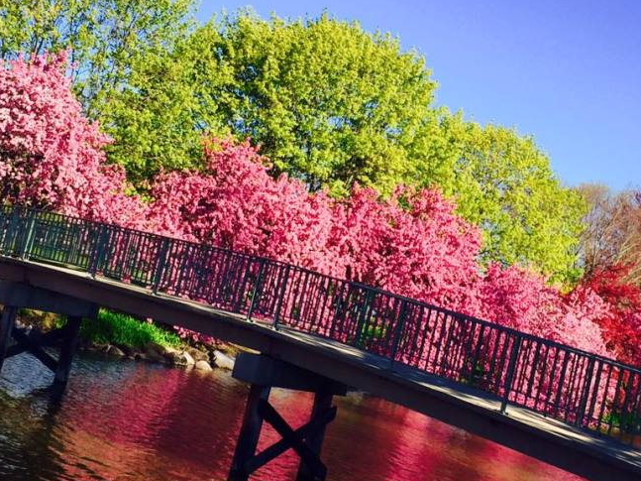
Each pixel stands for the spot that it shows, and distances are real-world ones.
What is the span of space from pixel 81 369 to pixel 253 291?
10413 mm

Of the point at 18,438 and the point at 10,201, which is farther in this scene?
the point at 10,201

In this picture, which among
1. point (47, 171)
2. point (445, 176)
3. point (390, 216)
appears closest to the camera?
point (47, 171)

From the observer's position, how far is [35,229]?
75.1 feet

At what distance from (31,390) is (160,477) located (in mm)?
7339

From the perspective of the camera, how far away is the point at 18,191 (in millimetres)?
33135

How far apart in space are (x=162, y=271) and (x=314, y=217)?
1444cm

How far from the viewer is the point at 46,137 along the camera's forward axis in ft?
103

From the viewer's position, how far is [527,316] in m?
36.5

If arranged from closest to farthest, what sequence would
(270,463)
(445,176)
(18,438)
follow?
(18,438) < (270,463) < (445,176)

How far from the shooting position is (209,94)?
39572mm

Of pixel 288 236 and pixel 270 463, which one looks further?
pixel 288 236

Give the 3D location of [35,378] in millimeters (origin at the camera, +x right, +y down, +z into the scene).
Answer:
(-7388, 3565, 23372)

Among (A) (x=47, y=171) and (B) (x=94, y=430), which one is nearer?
(B) (x=94, y=430)

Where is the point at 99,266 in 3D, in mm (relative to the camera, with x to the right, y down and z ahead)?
(-5327, 620, 21702)

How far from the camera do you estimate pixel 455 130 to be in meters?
49.1

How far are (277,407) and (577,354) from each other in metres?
17.0

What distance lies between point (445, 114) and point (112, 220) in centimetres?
2150

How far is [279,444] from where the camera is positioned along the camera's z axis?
17309 millimetres

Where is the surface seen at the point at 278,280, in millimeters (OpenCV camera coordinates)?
(-813, 774, 17516)

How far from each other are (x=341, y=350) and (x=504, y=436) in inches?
154

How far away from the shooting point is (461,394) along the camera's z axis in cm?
1395

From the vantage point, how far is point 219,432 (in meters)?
21.0
